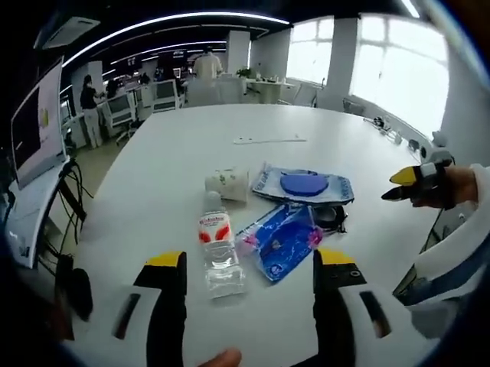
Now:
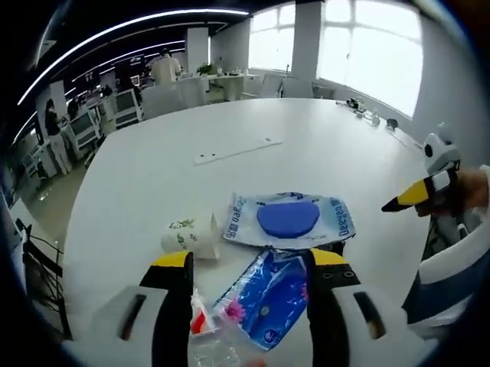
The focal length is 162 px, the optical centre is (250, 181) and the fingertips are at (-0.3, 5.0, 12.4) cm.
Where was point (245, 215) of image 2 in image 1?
[271, 178]
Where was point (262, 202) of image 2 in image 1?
[285, 173]
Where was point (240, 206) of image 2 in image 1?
[268, 172]
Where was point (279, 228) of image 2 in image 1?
[295, 189]
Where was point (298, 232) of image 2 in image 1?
[309, 192]
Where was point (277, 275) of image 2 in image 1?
[289, 218]
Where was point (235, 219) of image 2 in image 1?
[263, 179]
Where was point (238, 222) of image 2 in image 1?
[265, 182]
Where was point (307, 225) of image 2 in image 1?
[317, 189]
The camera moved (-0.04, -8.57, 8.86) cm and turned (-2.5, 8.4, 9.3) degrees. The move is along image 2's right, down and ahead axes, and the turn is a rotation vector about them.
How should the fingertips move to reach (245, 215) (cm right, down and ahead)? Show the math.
Match in image 1: (271, 178)
Lens distortion: small
Corrected for the turn = (271, 178) rotated by (2.5, -8.4, -9.3) degrees = (246, 170)
Parallax in y = 170 - 215 = -45 px
Pixels from centre = 170 - 181 = -11 px
Depth = (focal length × move down - pixels from centre × move ahead) / parallax = (162 × (-8.57) - (-11) × 8.86) / (-45) = (-1388.34 - (-97.46)) / (-45) = -1290.88 / (-45) = 28.7 cm
Right of the camera = (x - centre x) × depth / focal length = (245 - 250) × 28.7 / 162 = -0.9 cm
Down from the camera = (y - centre y) × depth / focal length = (215 - 181) × 28.7 / 162 = 6.0 cm
From the fingertips = (right, down, depth) - fingertips = (-0.9, 6.0, 28.7) - (-0.3, 5.0, 12.4) = (-0.6, 1.0, 16.3) cm
Is that point where the fingertips would close? no
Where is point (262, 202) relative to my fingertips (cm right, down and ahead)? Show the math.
Match in image 1: (285, 173)
Lens distortion: small
Corrected for the turn = (285, 173) rotated by (2.5, -8.4, -9.3) degrees = (259, 163)
Parallax in y = 163 - 202 = -39 px
Pixels from centre = 163 - 181 = -18 px
Depth = (focal length × move down - pixels from centre × move ahead) / parallax = (162 × (-8.57) - (-18) × 8.86) / (-39) = (-1388.34 - (-159.48)) / (-39) = -1228.86 / (-39) = 31.5 cm
Right of the camera = (x - centre x) × depth / focal length = (262 - 250) × 31.5 / 162 = 2.3 cm
Down from the camera = (y - centre y) × depth / focal length = (202 - 181) × 31.5 / 162 = 4.1 cm
From the fingertips = (right, down, depth) - fingertips = (2.3, 4.1, 31.5) - (-0.3, 5.0, 12.4) = (2.6, -0.9, 19.1) cm
Is that point where the fingertips would close? no
